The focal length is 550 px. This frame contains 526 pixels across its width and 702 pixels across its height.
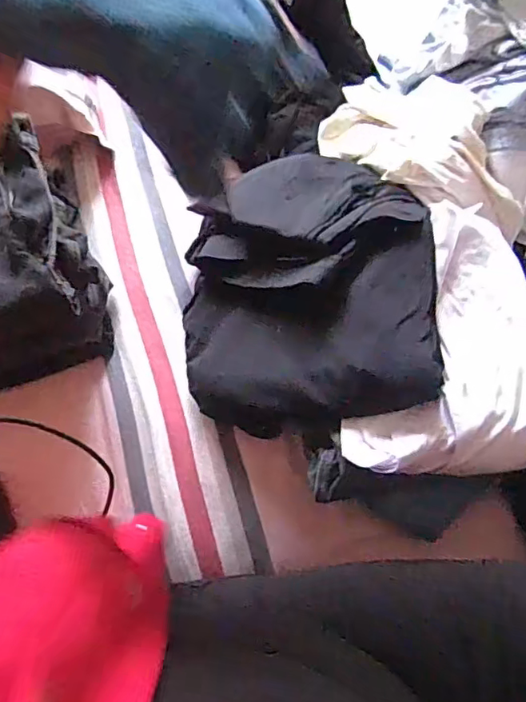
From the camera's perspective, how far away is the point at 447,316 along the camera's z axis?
0.542m

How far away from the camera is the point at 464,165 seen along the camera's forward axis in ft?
2.106

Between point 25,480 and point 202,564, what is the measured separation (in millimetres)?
211

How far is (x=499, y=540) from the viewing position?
517 mm

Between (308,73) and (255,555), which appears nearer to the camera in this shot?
(308,73)

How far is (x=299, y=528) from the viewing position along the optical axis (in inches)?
22.24

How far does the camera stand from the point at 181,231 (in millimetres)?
699

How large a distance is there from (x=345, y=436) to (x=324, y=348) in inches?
3.40

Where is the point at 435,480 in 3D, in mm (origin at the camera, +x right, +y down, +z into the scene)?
(175, 131, 560)

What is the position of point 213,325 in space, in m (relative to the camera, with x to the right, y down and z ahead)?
(-0.056, -0.029, 0.617)

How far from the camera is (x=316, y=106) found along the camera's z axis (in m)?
0.756

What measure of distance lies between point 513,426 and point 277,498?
0.243 m

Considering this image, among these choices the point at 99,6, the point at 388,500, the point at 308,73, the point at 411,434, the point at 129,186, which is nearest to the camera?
the point at 99,6

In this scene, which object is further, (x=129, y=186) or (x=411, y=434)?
(x=129, y=186)

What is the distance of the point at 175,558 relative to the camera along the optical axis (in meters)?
0.572

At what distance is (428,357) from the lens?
51.2 centimetres

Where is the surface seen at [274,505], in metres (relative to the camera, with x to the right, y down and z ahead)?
(0.012, 0.162, 0.579)

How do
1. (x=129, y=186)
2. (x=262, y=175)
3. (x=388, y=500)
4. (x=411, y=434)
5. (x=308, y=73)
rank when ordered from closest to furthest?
(x=308, y=73), (x=411, y=434), (x=388, y=500), (x=262, y=175), (x=129, y=186)

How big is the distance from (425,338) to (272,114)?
0.410 metres

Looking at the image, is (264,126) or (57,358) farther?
(264,126)

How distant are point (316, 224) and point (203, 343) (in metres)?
0.178

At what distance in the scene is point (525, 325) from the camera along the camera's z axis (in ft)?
1.833
